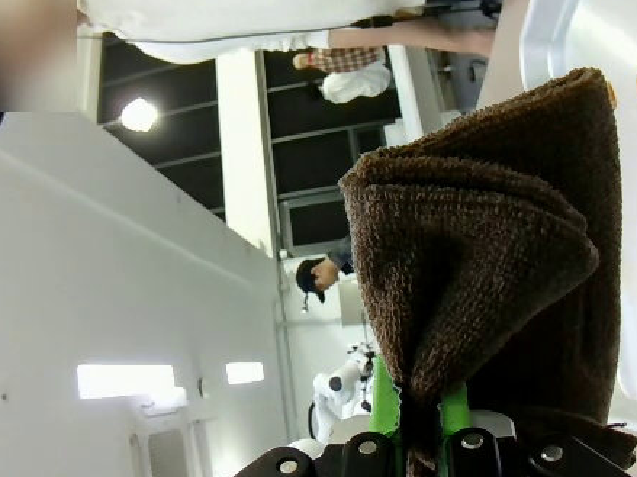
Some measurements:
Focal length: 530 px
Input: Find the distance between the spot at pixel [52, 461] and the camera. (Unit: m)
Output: 1.98 meters.
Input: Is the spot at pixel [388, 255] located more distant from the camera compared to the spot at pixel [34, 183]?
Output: No.
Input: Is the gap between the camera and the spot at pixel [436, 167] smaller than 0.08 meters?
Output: No.
